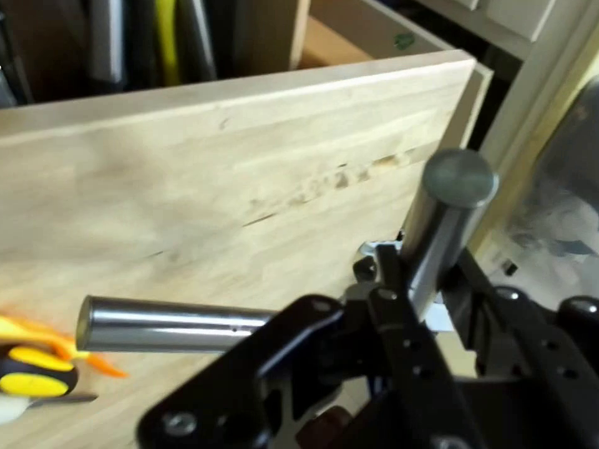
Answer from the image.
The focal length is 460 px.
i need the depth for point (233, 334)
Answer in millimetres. Around 225 mm.
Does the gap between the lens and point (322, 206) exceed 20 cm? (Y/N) Y
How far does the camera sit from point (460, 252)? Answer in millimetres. Estimated at 140 mm.
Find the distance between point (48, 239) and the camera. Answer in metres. Roughly 0.274 m from the viewpoint.
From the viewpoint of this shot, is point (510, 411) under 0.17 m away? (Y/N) Y
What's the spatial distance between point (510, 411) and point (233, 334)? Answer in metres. Just about 0.159 m.
